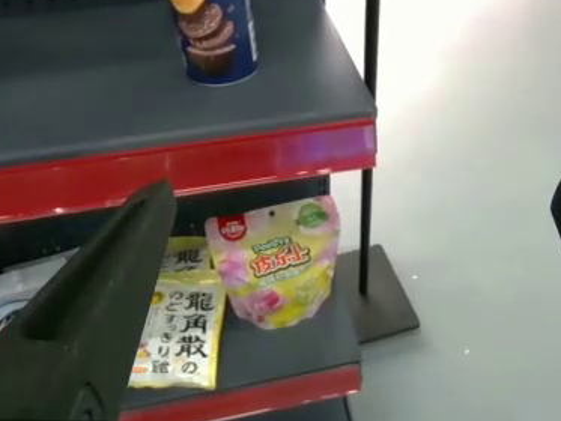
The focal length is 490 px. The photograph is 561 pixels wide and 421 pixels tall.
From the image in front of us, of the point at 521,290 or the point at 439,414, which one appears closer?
the point at 439,414

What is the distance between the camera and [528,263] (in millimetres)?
1455

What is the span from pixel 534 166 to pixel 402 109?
0.551 metres

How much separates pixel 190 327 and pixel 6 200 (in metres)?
0.401

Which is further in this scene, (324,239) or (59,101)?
(324,239)

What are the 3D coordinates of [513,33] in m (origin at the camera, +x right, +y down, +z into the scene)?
(1.131, -0.852, 2.339)

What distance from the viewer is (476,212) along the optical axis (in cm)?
160.9

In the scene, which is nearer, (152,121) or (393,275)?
(152,121)

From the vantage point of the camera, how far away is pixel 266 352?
72.9 centimetres

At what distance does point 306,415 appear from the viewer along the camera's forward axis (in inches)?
39.74

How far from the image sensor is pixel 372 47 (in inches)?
32.95

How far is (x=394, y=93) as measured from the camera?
206.5cm

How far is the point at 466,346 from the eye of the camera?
1.290 metres

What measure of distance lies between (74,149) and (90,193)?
0.034 metres

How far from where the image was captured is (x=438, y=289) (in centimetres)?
141.3

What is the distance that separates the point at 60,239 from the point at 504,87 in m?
1.866

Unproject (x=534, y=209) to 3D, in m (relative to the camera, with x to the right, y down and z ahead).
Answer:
(0.852, -0.003, 1.606)

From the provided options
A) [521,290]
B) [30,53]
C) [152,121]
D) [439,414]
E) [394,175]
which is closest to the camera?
[152,121]

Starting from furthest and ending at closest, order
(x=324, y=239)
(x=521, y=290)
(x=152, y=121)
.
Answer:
1. (x=521, y=290)
2. (x=324, y=239)
3. (x=152, y=121)

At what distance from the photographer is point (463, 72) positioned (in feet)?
7.023

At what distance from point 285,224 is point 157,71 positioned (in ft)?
0.826

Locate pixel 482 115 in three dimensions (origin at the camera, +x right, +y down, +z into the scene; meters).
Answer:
(0.815, -0.383, 1.955)

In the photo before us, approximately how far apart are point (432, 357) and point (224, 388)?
761 mm
